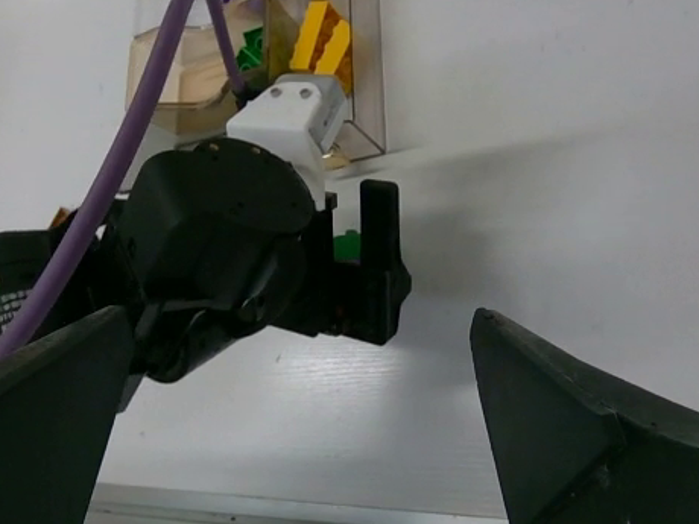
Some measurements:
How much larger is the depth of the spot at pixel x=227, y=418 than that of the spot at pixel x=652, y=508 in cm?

43.1 centimeters

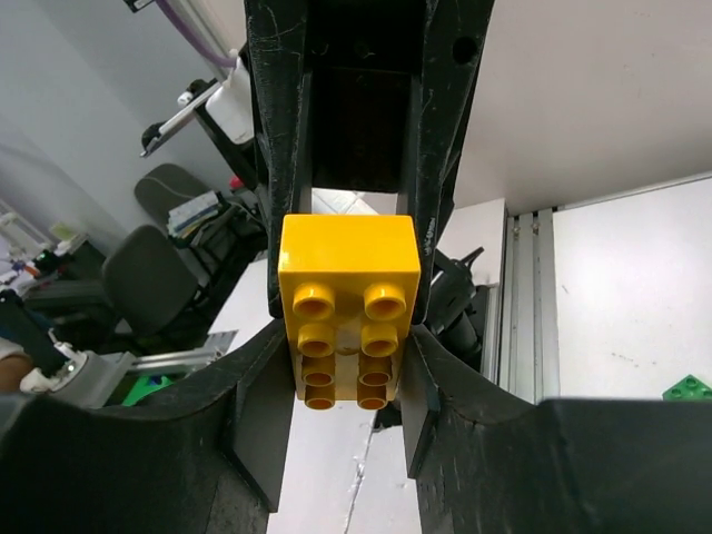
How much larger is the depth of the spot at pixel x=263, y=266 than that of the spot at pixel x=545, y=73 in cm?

41.2 centimeters

